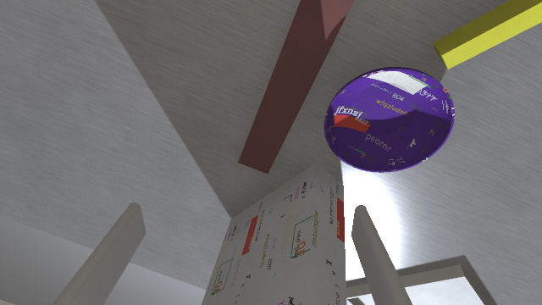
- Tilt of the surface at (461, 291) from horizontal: 0 degrees
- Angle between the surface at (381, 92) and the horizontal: 0 degrees
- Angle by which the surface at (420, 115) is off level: 34 degrees
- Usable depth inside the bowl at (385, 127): 2.3 centimetres
